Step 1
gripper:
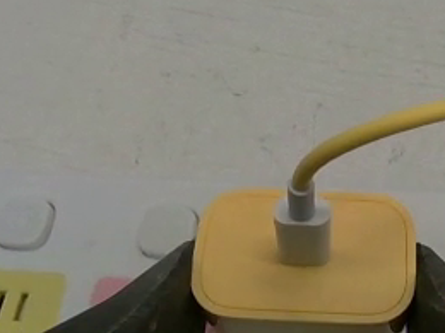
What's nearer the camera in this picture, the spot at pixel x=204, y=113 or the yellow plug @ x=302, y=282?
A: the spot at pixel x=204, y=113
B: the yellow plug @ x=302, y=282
B
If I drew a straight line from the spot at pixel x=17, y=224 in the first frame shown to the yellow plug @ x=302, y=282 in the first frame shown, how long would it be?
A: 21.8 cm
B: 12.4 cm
B
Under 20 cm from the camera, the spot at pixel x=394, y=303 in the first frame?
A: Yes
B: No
A
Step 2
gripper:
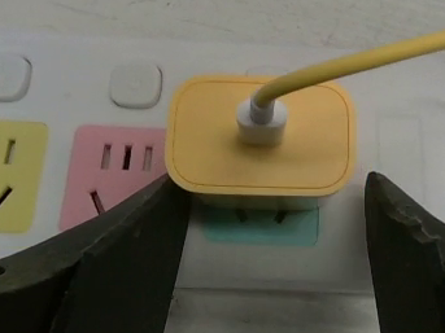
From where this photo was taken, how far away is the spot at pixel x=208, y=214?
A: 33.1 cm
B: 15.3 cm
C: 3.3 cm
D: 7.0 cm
B
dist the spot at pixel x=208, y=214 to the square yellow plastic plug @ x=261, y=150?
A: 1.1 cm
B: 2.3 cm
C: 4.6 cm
C
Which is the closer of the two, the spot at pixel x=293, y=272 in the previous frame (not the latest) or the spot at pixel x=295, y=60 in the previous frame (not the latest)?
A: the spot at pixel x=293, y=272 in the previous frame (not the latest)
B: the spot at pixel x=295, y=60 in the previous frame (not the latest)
A
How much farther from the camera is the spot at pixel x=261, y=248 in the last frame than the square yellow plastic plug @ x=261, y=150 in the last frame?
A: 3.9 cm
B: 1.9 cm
A
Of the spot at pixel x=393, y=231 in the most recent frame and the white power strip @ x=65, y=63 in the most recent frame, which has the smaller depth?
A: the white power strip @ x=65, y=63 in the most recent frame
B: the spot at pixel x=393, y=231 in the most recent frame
B
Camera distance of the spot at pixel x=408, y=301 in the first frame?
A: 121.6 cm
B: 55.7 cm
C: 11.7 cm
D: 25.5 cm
C
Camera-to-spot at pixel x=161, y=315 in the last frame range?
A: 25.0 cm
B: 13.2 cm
B
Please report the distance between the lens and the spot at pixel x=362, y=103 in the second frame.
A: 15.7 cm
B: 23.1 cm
A
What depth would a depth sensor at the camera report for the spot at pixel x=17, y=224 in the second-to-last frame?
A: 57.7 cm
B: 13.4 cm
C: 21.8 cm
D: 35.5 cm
C
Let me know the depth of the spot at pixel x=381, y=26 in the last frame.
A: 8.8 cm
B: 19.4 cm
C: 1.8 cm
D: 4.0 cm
B
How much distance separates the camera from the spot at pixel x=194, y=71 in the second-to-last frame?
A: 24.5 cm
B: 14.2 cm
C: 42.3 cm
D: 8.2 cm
A
